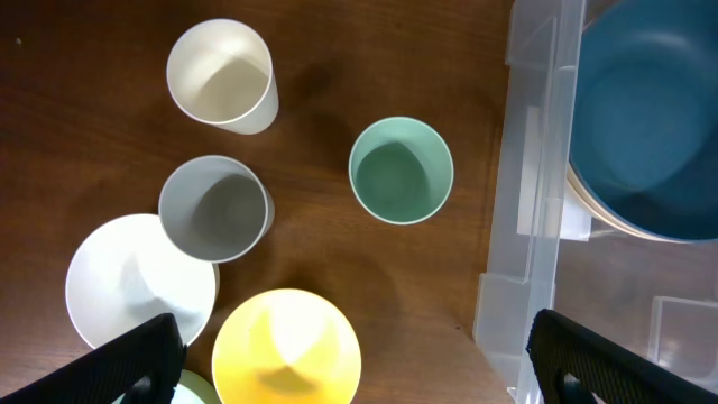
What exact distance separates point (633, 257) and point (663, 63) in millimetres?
180

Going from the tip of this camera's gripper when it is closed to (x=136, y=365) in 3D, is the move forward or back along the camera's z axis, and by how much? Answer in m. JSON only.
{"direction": "back", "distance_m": 0.019}

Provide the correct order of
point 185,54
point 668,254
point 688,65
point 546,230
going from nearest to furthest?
point 546,230 < point 185,54 < point 688,65 < point 668,254

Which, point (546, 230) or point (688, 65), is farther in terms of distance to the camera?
point (688, 65)

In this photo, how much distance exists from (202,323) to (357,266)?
14.0 centimetres

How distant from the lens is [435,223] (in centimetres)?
34.8

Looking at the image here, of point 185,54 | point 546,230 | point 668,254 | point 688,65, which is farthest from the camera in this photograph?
point 668,254

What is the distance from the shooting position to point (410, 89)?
352 mm

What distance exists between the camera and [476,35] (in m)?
0.357

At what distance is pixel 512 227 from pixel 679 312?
0.607ft

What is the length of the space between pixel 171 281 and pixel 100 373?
0.299m

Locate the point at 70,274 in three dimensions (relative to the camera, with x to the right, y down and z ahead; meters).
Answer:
(-0.234, 0.058, 0.291)

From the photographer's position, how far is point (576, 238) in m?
0.347

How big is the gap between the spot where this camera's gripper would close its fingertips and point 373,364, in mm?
272

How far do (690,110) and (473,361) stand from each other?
303 millimetres

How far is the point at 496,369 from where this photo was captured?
0.338m

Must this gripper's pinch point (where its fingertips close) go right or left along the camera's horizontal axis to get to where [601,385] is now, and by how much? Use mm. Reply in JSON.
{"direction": "right", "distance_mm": 47}

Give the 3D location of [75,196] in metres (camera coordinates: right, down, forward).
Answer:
(-0.267, -0.006, 0.338)

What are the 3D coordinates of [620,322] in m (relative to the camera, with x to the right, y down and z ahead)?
(0.252, 0.115, 0.347)

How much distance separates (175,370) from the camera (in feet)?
0.302

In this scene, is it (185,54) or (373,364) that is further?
(373,364)

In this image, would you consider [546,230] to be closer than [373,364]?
Yes

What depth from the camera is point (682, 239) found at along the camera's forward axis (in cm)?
27.7

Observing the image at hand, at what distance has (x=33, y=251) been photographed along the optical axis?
0.335 meters

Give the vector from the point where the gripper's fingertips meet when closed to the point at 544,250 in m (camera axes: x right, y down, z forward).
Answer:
(0.112, -0.005, 0.123)

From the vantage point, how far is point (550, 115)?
0.227 meters

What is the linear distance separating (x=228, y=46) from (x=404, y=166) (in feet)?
0.593
